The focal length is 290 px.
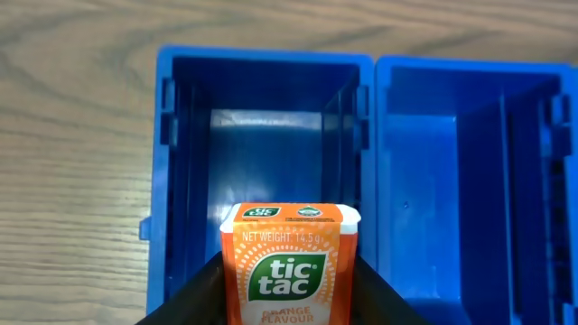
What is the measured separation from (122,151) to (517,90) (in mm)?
248

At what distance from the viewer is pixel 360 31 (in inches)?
8.73

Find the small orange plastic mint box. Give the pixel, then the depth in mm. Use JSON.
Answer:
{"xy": [291, 270], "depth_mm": 76}

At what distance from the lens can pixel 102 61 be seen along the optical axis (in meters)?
0.21

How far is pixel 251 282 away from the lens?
7.8 cm

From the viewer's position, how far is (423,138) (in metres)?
0.21

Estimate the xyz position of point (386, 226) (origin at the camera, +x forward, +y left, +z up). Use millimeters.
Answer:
(129, -46, -28)

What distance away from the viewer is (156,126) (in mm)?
127

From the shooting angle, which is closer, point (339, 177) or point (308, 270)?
point (308, 270)

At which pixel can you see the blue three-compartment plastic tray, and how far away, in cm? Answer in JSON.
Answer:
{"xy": [266, 59], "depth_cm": 13.4}

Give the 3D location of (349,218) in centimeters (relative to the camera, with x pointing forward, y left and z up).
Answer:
(7.5, -1.7, -1.4)

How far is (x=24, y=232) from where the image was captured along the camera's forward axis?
7.77 inches

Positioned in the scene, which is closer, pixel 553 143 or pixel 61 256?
pixel 553 143

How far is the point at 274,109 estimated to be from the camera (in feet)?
0.68

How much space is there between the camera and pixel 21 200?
0.20 m

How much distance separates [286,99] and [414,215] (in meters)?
0.12

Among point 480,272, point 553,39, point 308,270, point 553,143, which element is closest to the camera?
point 308,270

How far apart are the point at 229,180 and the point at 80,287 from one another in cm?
12.4

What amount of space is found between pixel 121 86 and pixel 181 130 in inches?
4.05
